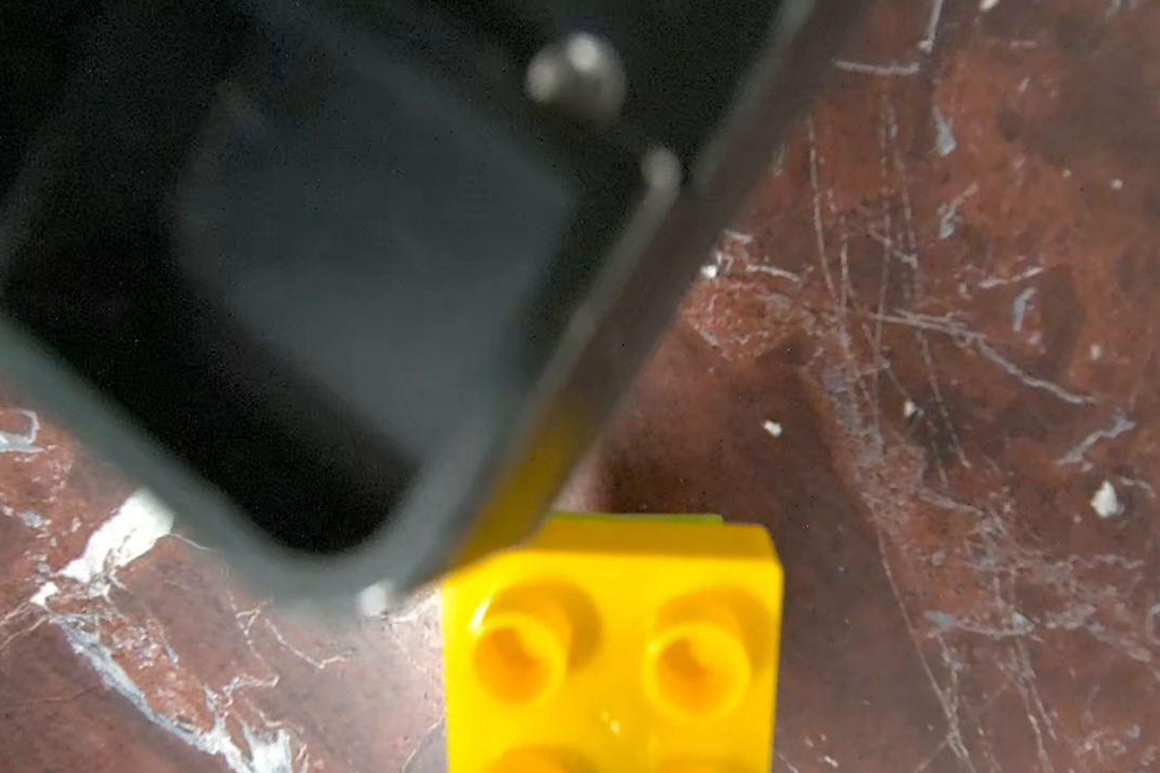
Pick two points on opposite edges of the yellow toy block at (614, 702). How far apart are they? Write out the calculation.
Real span ≈ 3.4 cm
Opposite edges: (446, 700), (773, 705)
Apparent span = √((773 - 446)² + (705 - 700)²) = 327 px
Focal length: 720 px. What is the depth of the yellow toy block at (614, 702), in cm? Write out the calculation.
Distance = focal length × real span / apparent span = 720 × 3.4 / 327 = 7.5 cm
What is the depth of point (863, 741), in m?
0.15
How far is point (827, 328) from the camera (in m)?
0.14
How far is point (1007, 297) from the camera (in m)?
0.13
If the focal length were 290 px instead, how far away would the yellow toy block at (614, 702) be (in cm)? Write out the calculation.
Distance = focal length × real span / apparent span = 290 × 3.4 / 327 = 3.0 cm
